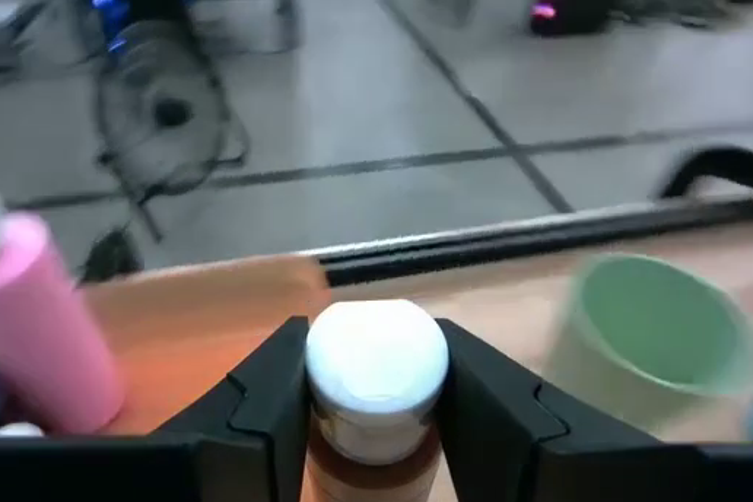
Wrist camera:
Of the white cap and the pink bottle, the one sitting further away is the pink bottle.
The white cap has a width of 2.4cm.
